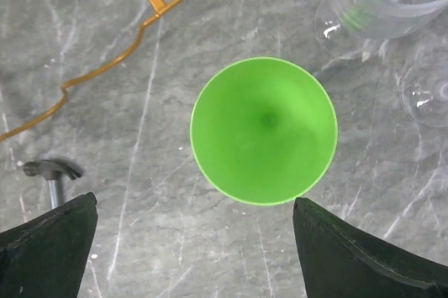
(1) How far is the small hammer from where the fingertips are?
Solution: 0.311 meters
